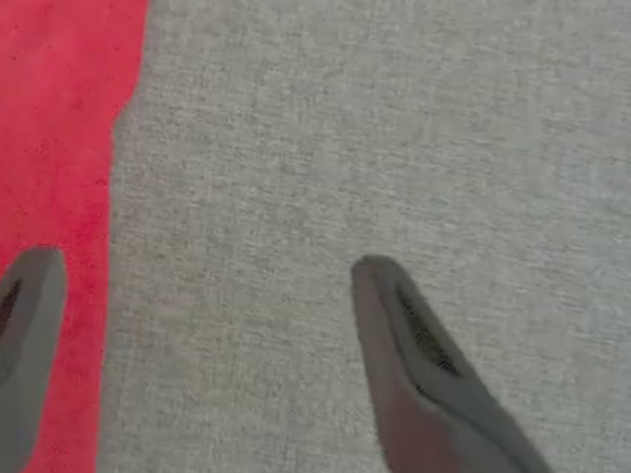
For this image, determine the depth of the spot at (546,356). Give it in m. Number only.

0.197

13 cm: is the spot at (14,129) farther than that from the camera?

yep

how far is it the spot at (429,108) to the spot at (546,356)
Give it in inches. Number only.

2.7

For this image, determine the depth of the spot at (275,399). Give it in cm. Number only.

17.9

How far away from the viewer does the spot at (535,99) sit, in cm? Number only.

20.4

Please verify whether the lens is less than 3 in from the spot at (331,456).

nope

